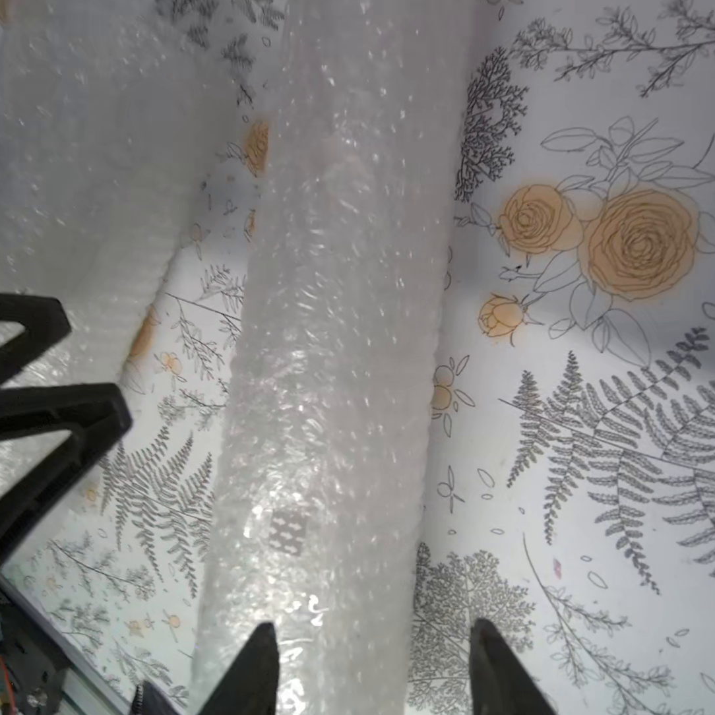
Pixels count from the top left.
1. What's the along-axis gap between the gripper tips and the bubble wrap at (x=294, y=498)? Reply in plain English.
Counting only the direction the gripper points, the bubble wrap at (x=294, y=498) is ahead of the jaw tips by 5cm.
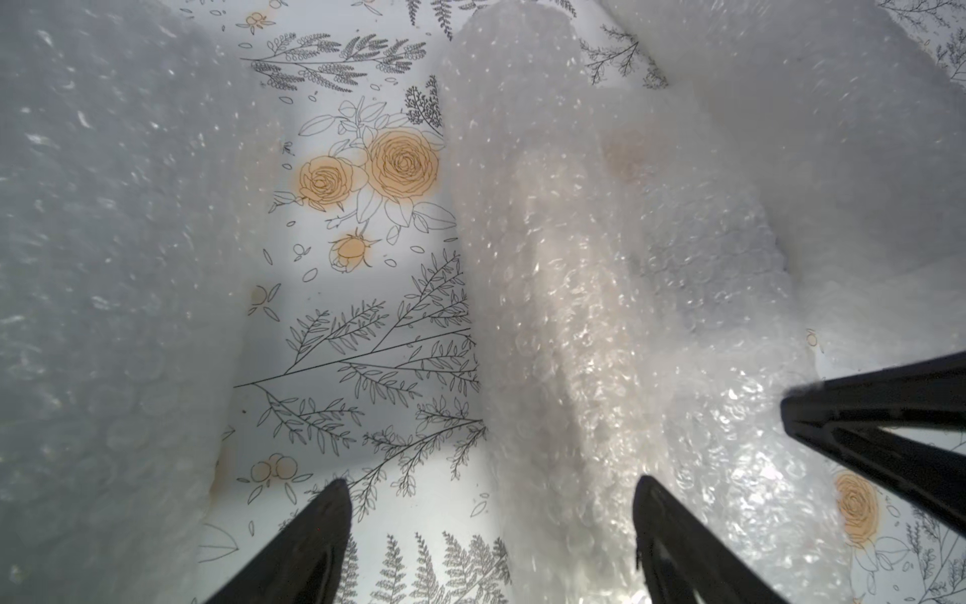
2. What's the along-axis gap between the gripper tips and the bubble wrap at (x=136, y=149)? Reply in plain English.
Counting only the direction the gripper points, the bubble wrap at (x=136, y=149) is ahead of the jaw tips by 5cm.
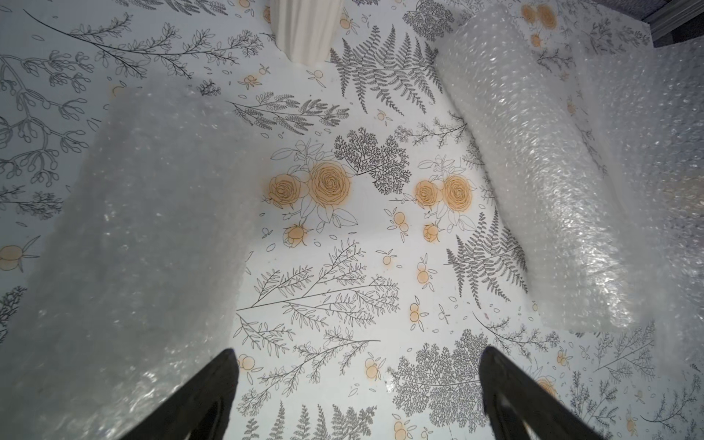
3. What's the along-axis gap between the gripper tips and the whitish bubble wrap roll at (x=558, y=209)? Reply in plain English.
Counting only the direction the gripper points, the whitish bubble wrap roll at (x=558, y=209) is ahead of the jaw tips by 15cm.
